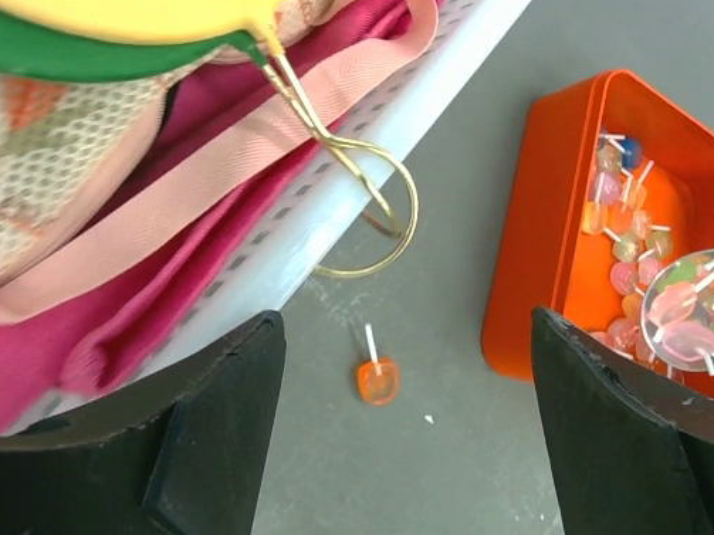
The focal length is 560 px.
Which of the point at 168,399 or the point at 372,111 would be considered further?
the point at 372,111

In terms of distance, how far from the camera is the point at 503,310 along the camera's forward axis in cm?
30.9

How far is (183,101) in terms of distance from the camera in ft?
0.69

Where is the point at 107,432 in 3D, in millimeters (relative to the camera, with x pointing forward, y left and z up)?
(73, 32, -21)

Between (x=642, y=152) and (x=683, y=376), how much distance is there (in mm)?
163

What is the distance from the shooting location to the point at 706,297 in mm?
252

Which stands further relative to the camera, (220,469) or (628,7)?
(628,7)

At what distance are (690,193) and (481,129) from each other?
20.7 centimetres

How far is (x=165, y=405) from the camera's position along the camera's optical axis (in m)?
0.09

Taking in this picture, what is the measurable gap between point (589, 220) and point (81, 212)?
11.83 inches

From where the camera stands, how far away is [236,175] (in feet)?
0.57

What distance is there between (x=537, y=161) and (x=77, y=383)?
267 mm

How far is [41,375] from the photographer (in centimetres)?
15.7

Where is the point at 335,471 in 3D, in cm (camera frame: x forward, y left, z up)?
(27.7, 1.0, -10.1)

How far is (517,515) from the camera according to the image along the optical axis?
12.85 inches

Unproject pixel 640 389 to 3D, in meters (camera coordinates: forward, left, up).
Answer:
(0.086, -0.046, -0.020)

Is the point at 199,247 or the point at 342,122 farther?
the point at 342,122

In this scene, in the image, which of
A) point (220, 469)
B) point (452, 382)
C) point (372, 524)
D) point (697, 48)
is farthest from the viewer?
point (697, 48)

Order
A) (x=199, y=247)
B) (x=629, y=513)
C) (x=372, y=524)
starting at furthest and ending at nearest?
(x=372, y=524) → (x=199, y=247) → (x=629, y=513)

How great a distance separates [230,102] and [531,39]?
0.23 meters

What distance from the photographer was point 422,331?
0.30m

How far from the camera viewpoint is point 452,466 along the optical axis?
30.8 centimetres

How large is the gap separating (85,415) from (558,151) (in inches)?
11.26
